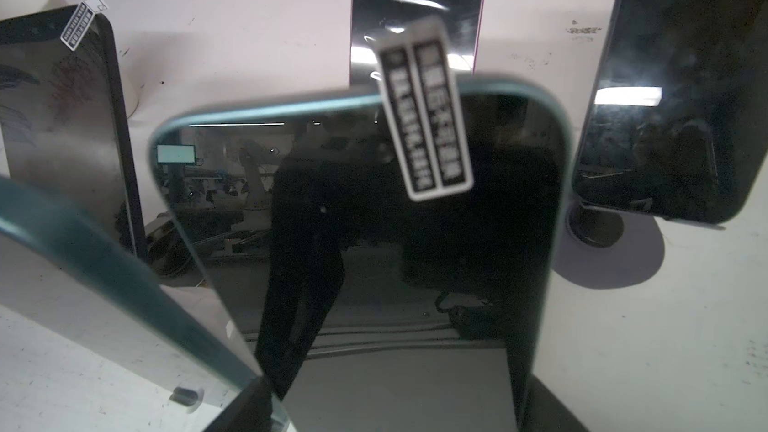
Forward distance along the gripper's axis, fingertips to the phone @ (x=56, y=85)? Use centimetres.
11.5 cm
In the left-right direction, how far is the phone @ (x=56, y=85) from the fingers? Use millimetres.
left by 178 mm
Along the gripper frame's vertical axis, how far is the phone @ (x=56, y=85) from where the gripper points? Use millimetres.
up by 72 mm
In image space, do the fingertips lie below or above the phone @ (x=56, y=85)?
below
